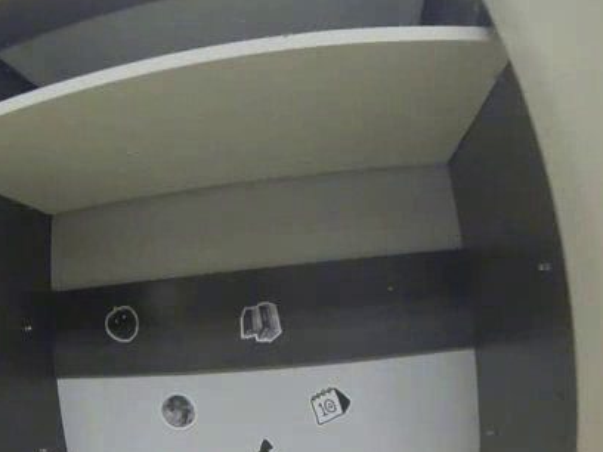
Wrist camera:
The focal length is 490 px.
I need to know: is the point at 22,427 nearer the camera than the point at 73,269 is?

Yep.

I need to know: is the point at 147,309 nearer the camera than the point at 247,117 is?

Nope.

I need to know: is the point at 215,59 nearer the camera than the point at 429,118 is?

Yep.

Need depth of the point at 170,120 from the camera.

34.3 centimeters.

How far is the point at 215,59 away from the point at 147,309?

29.4 centimeters.

